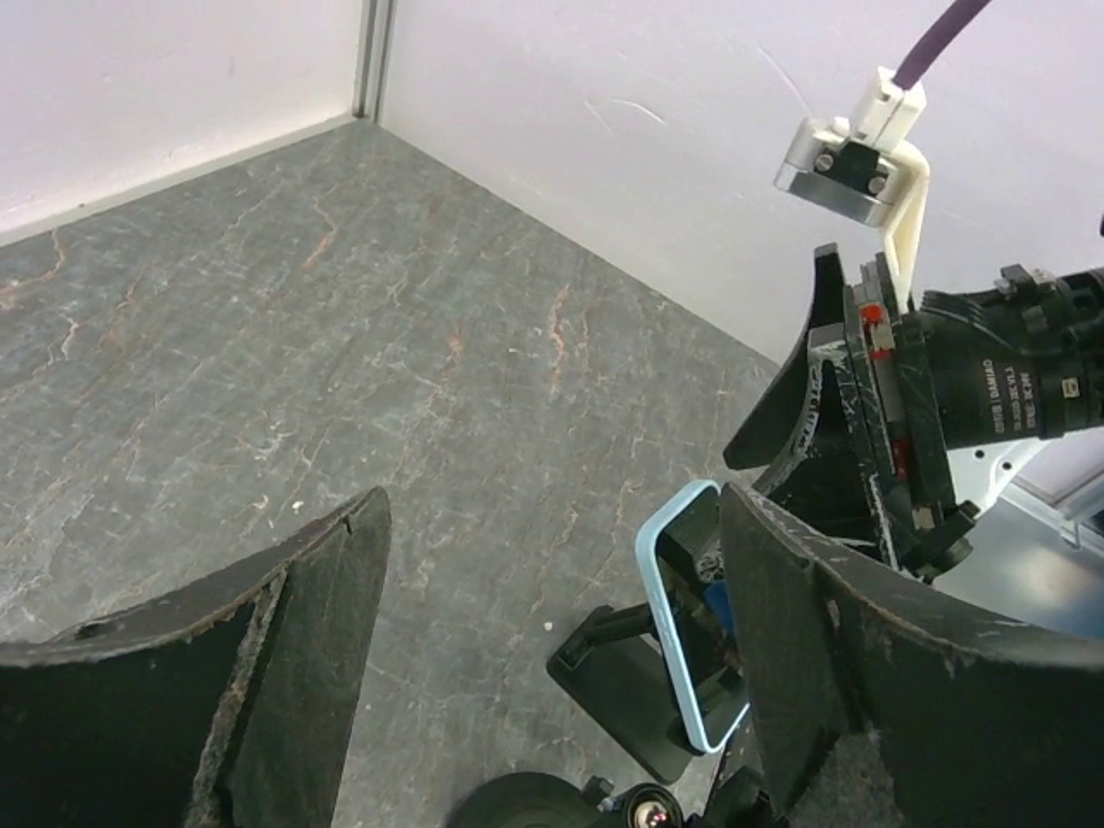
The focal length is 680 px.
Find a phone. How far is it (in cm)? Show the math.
Position in the image: (680, 535)
Edge pixels: (674, 497), (708, 752)
Size in pixels = sqrt((708 - 674)^2 + (752 - 497)^2) = 257 px
Real size: about 15.0 cm
Depth = focal length * real size / size in pixels = 680 * 15.0 / 257 = 39.7 cm
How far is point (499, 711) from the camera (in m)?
0.441
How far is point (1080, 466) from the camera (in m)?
0.757
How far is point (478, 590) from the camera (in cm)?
49.3
